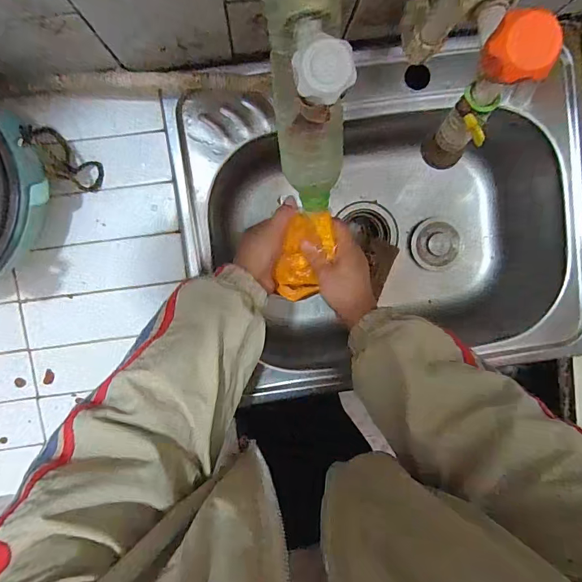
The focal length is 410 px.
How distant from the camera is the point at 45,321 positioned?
0.50m

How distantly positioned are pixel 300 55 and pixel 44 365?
464 mm

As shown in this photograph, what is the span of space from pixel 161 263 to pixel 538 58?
0.41m

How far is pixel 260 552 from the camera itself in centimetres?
24.8

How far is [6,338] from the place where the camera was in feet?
1.62

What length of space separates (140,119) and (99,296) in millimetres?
228

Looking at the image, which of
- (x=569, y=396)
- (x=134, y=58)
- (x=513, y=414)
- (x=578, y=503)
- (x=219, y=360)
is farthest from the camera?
(x=569, y=396)

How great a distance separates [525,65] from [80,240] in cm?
47.6

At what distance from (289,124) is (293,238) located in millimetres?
174

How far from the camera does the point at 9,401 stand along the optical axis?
50.5cm

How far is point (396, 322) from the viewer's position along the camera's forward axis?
1.293ft

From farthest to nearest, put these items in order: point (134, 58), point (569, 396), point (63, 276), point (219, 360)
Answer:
point (569, 396) > point (63, 276) > point (134, 58) > point (219, 360)

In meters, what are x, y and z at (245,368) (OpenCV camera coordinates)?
(-0.045, 0.075, 0.404)

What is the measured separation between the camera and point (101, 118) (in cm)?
49.4

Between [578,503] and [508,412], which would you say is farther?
[508,412]

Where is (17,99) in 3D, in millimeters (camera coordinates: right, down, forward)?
(-315, -221, 451)

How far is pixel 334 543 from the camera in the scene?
0.27m

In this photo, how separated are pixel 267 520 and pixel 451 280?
0.51 metres

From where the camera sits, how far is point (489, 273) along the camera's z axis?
2.097 feet

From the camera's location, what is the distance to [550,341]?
53.7cm

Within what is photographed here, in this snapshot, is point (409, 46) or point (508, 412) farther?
point (409, 46)

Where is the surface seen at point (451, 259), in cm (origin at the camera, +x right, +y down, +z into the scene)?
(25.1, -5.1, 63.9)

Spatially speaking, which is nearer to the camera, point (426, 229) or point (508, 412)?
point (508, 412)
